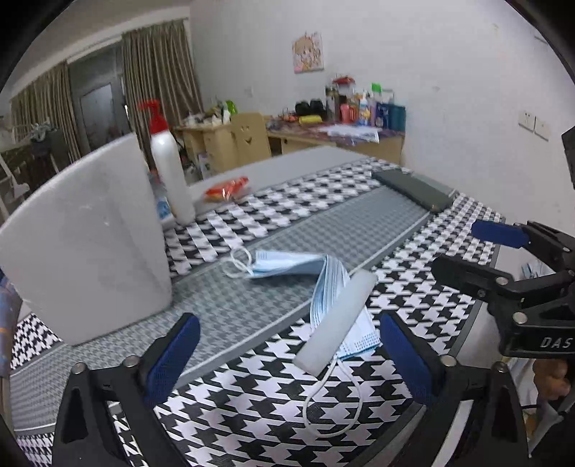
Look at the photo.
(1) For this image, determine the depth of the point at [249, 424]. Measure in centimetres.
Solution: 11.4 cm.
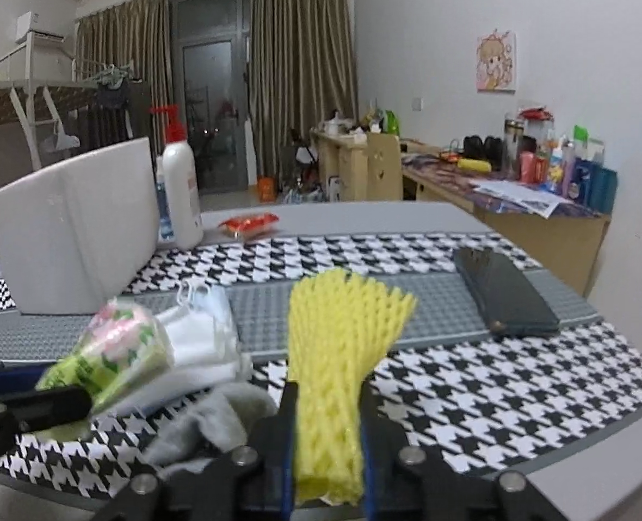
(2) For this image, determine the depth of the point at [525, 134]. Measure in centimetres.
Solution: 99.5 cm.
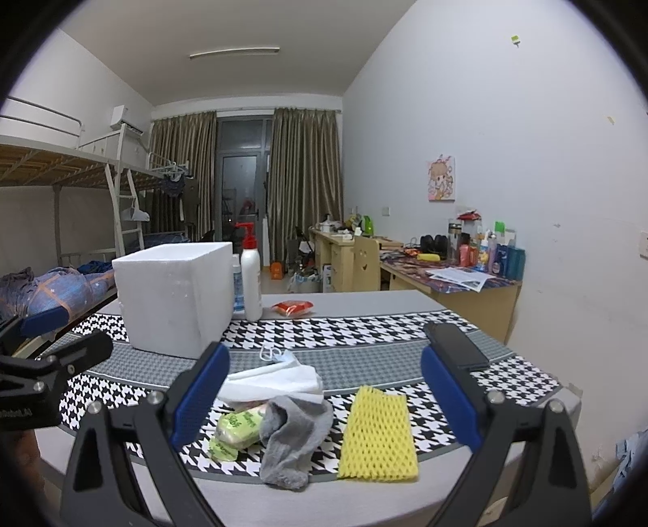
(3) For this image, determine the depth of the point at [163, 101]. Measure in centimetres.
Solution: 280.7 cm.
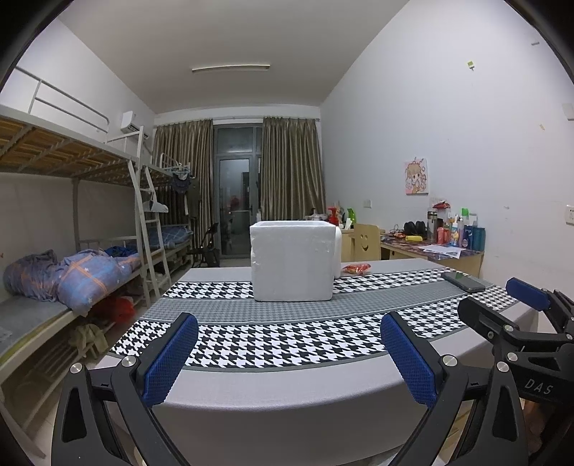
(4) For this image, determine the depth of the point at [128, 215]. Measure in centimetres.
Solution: 285.3 cm.
